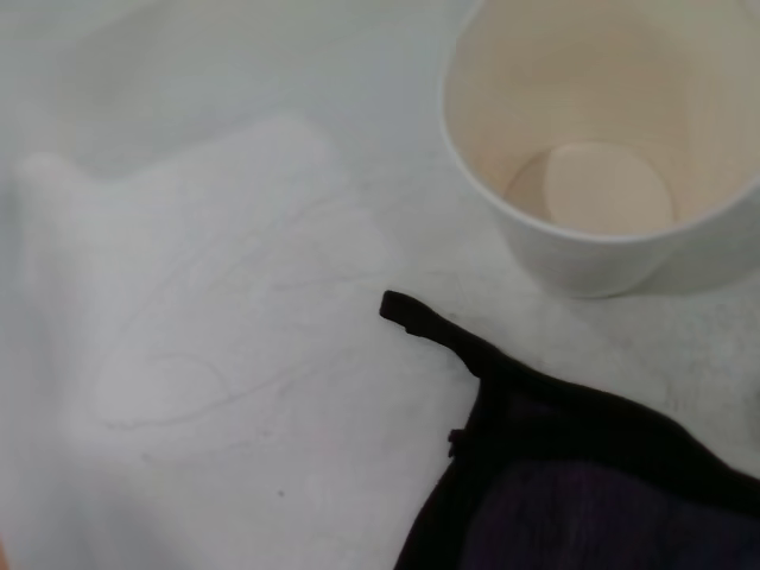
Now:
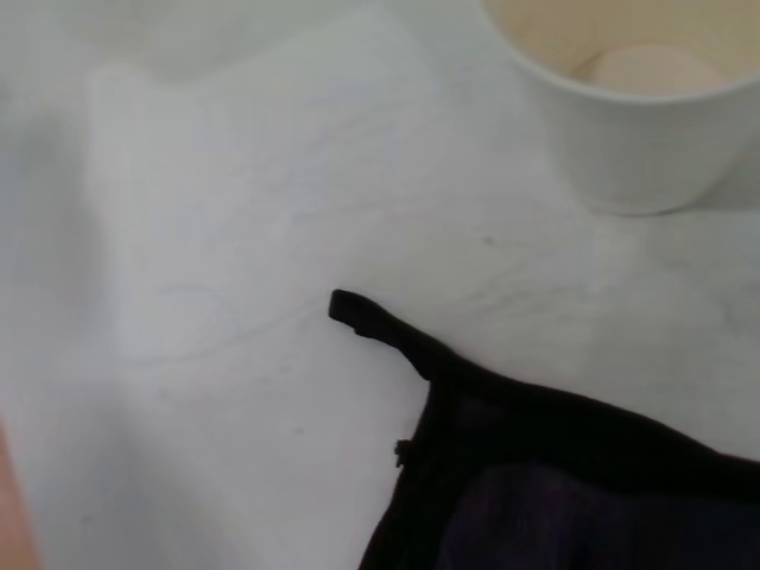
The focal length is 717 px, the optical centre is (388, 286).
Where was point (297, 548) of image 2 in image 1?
out of view
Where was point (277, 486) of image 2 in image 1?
[264, 540]
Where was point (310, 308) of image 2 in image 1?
[295, 371]
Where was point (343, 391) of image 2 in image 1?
[326, 452]
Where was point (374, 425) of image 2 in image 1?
[354, 484]
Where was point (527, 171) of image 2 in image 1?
[492, 255]
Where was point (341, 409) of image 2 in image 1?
[323, 468]
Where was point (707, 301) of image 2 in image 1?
[647, 377]
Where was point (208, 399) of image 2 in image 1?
[197, 458]
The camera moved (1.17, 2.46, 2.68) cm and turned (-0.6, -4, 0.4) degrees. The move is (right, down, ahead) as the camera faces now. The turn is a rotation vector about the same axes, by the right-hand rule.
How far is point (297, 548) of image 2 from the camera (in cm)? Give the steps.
Match in image 1: out of view, so can't triangulate
Depth by eye ≈ 24.5 cm
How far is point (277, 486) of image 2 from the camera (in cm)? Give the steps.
Match in image 1: (264, 540)
Lens distortion: small
Corrected for the turn = (264, 540) rotated by (0.6, 4, -0.4) degrees = (317, 530)
Parallax in y = 530 - 486 = 44 px
Pixels from centre = 530 - 286 = 244 px
Depth = (focal length * move down - pixels from centre * move ahead) / parallax = (717 * 2.46 - 244 * 2.68) / 44 = (1763.82 - 653.92) / 44 = 1109.9 / 44 = 25.2 cm
